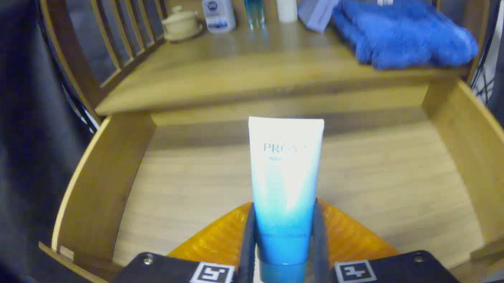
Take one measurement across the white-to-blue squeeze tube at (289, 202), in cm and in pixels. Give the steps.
Actual size: about 3.5 cm
Edges: (252, 201), (315, 203)
Size in the image = sqrt((315 - 252)^2 + (203 - 201)^2) = 63 px
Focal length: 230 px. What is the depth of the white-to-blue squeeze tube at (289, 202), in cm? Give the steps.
Distance = focal length * actual size / size in the image = 230 * 3.5 / 63 = 12.8 cm
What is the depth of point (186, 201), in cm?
27.0
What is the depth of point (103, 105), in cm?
25.2
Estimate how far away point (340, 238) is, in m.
0.10
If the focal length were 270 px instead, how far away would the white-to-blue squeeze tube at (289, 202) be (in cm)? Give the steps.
Distance = focal length * actual size / size in the image = 270 * 3.5 / 63 = 15.0 cm
